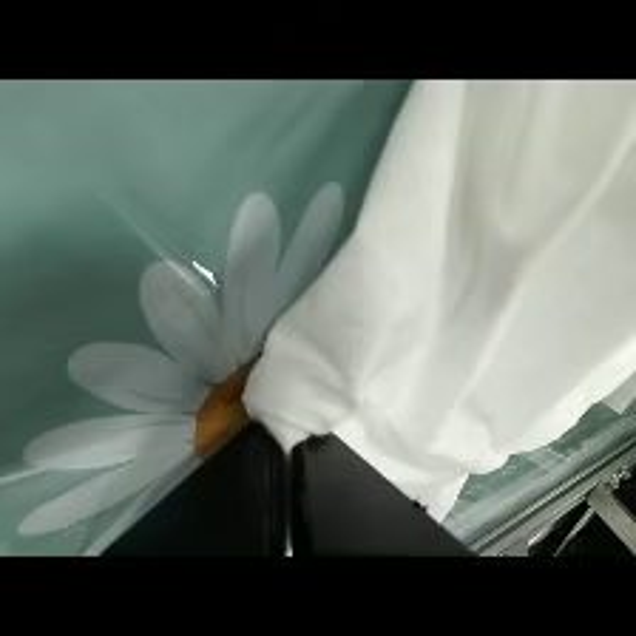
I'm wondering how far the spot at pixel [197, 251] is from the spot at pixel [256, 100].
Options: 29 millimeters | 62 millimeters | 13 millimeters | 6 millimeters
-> 29 millimeters
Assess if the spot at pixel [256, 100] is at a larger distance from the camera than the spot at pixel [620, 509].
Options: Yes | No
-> No
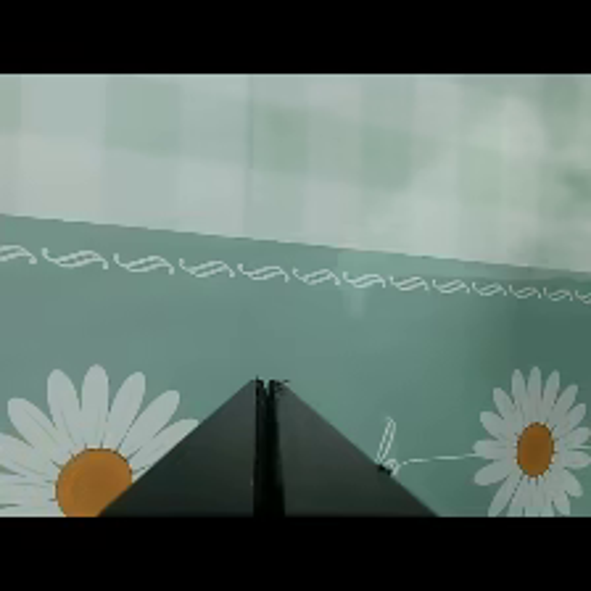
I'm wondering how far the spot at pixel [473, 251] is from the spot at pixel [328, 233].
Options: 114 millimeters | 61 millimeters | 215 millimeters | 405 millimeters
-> 114 millimeters
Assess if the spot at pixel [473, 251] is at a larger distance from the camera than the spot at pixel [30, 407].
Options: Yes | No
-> Yes
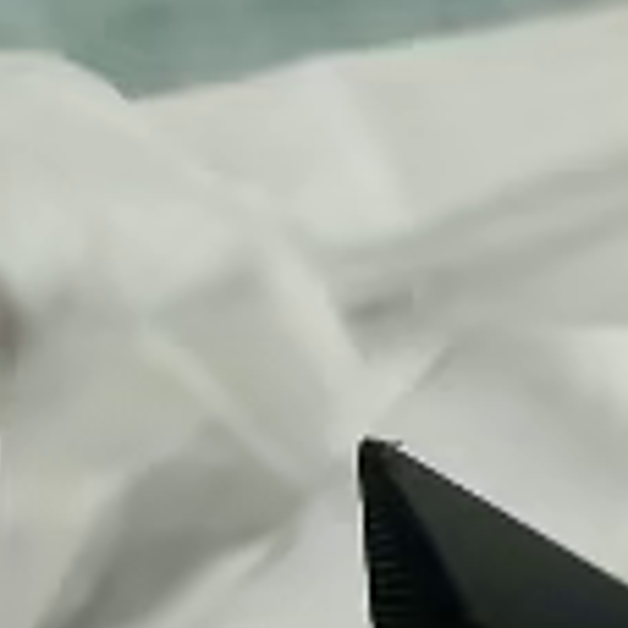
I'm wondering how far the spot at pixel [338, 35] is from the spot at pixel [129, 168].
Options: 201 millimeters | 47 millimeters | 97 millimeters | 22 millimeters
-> 97 millimeters
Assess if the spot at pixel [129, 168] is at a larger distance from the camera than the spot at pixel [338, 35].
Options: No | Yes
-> No
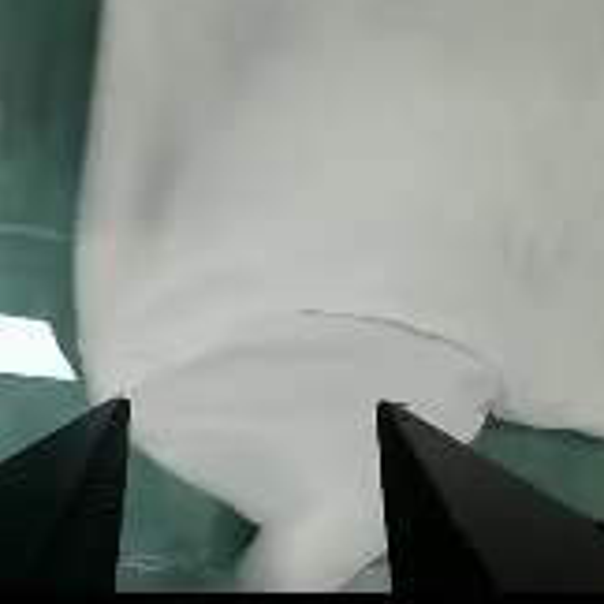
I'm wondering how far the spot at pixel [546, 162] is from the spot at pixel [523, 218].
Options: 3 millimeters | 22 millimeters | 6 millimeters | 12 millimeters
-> 22 millimeters
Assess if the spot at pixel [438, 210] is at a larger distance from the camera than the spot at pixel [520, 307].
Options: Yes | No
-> No
